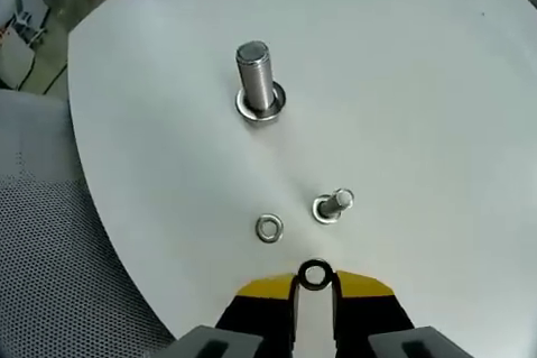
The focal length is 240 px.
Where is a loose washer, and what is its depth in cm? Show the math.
Location: (269, 228)
Endpoints: (269, 213), (269, 242)
Apparent span = 242 − 213 = 29 px
Real span ≈ 2.1 cm
Distance = focal length × real span ÷ apparent span = 240 × 2.1 ÷ 29 = 17.4 cm
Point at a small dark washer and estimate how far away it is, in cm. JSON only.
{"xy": [315, 274], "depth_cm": 12.6}
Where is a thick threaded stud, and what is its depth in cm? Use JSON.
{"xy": [255, 77], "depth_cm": 13.1}
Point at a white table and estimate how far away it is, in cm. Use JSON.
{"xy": [433, 91], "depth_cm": 20.3}
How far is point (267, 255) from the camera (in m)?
0.156
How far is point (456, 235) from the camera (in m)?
0.167
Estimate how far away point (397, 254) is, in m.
0.161
